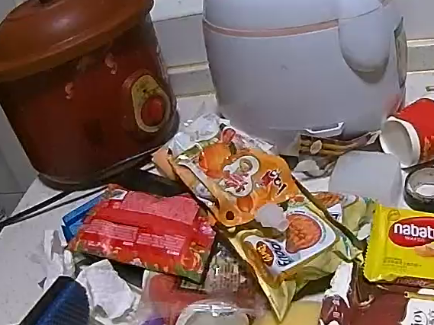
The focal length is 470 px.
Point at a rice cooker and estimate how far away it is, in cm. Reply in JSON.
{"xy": [304, 54], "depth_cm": 40.2}
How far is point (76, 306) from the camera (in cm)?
10.2
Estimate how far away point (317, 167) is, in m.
0.45
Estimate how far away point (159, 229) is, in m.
0.37
